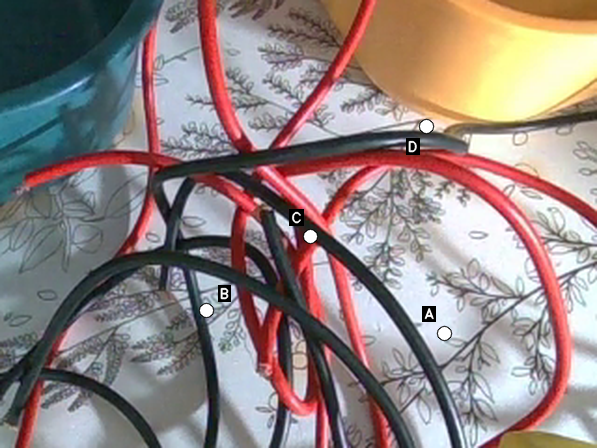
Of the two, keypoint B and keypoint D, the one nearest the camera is keypoint B.
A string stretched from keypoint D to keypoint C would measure four inches.
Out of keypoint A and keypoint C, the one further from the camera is keypoint A.
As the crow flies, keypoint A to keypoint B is three inches.
